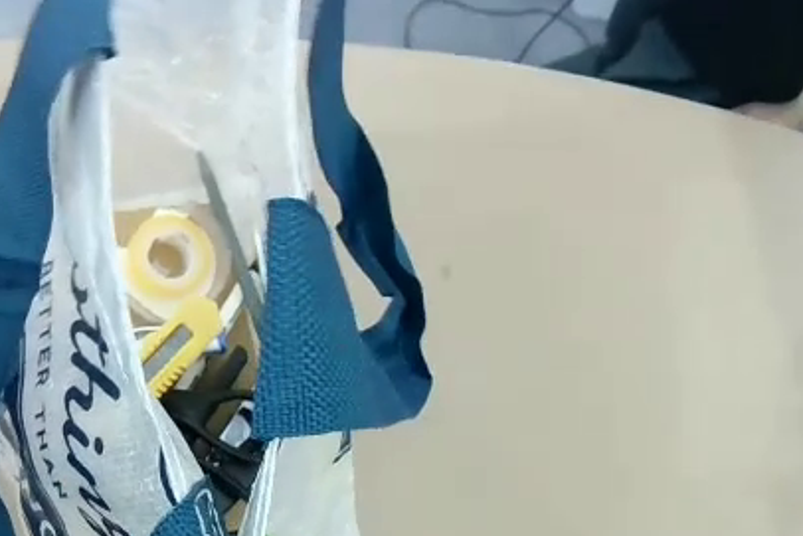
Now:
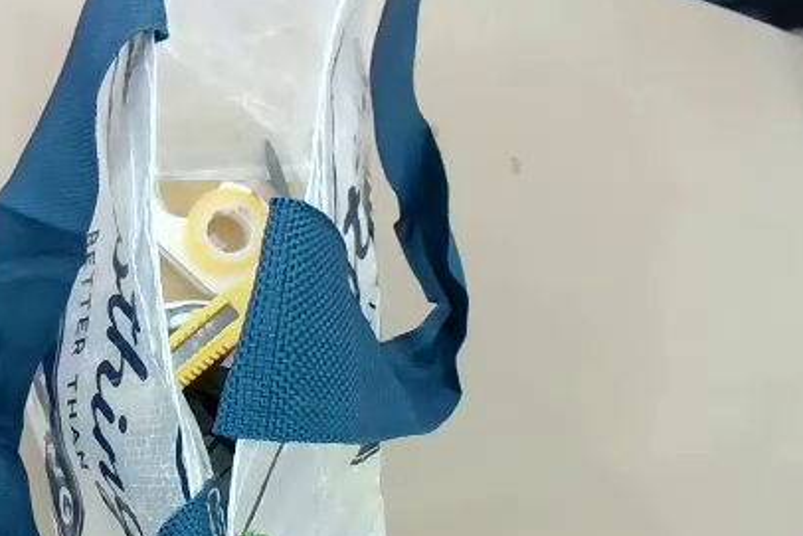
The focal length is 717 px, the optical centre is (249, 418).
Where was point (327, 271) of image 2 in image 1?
moved
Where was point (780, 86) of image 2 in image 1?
[721, 162]
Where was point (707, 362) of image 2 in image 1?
[631, 443]
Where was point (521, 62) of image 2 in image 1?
[451, 167]
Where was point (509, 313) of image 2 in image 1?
[431, 408]
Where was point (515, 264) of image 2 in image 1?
[438, 362]
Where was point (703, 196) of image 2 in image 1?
[632, 283]
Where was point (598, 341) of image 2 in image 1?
[519, 429]
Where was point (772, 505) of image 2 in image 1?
out of view
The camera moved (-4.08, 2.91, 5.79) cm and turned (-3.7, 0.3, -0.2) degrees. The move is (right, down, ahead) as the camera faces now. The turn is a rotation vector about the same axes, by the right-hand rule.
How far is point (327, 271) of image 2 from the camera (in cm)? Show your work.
In image 1: it moved, so can't triangulate
Depth by eye ~ 12.0 cm
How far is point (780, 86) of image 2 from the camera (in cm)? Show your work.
In image 1: (721, 162)
Lens distortion: too large to triangulate
Depth by eye ~ 48.7 cm
